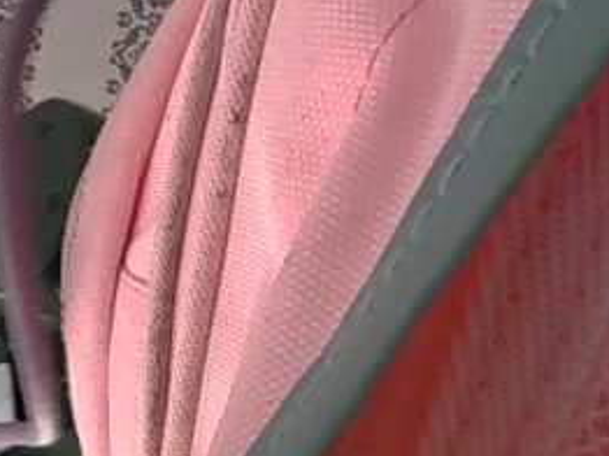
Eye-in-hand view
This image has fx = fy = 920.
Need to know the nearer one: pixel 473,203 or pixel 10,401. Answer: pixel 473,203
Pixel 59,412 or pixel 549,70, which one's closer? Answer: pixel 549,70
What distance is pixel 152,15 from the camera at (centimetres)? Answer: 80.0 centimeters
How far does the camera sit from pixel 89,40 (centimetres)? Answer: 78.0 centimeters
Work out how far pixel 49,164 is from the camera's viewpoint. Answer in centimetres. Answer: 24.6 centimeters
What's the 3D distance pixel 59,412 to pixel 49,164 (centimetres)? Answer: 9.6 centimeters
